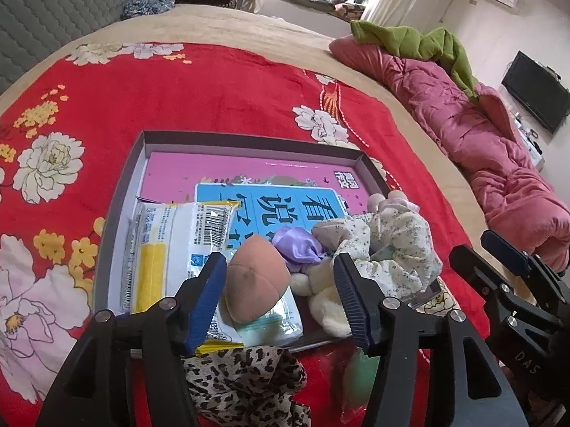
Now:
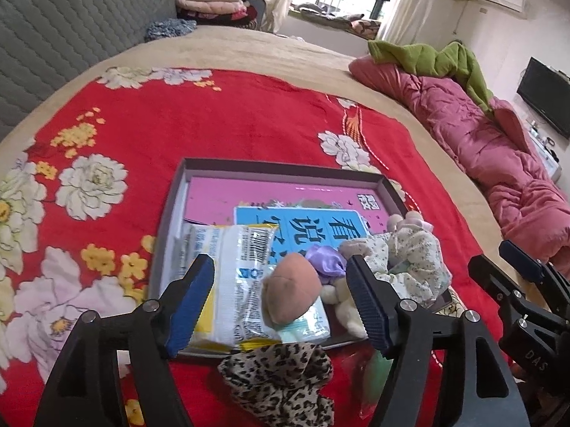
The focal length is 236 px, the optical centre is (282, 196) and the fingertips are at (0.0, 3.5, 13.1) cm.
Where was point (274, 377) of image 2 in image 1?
[237, 385]
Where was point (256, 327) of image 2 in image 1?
[212, 326]
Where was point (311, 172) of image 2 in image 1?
[284, 146]
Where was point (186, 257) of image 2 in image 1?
[135, 241]
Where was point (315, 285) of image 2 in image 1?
[282, 275]
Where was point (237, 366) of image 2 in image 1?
[191, 373]
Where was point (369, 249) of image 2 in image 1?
[348, 231]
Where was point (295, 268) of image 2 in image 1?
[257, 255]
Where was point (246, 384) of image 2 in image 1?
[203, 393]
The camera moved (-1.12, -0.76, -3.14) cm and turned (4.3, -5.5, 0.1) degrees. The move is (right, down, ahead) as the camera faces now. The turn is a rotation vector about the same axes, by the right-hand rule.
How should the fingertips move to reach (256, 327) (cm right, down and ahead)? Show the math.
Same point in image 1: (212, 326)
Lens distortion: too large to triangulate
Depth ≈ 14.4 cm
Right of the camera ≈ -1.7 cm
Down from the camera ≈ 9.0 cm
Offset = (right, down, depth) − fingertips = (-1.7, 9.0, 14.4) − (0.0, 3.5, 13.1) = (-1.7, 5.5, 1.3) cm
Between the fingers? no
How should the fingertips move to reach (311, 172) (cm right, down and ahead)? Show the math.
Same point in image 1: (284, 146)
Lens distortion: small
With the camera's turn undone = (284, 146) rotated by (-4.3, 5.5, -0.1) degrees = (307, 164)
Shift in y = 164 − 172 = -8 px, too small to triangulate
Depth ≈ 32.6 cm
Right of the camera = (x − centre x) × depth / focal length = (311 − 282) × 32.6 / 236 = 4.0 cm
Down from the camera = (y − centre y) × depth / focal length = (172 − 196) × 32.6 / 236 = -3.3 cm
Offset = (right, down, depth) − fingertips = (4.0, -3.3, 32.6) − (0.0, 3.5, 13.1) = (4.0, -6.8, 19.5) cm
Between the fingers? no
